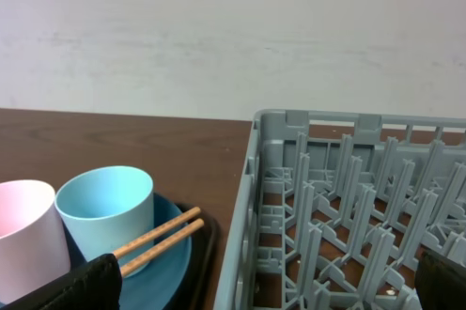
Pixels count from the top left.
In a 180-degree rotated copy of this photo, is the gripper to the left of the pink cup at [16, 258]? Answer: yes
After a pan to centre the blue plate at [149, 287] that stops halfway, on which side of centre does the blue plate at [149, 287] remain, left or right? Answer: left
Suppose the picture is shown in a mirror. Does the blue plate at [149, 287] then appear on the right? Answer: yes
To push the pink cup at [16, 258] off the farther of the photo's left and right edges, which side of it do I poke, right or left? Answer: left
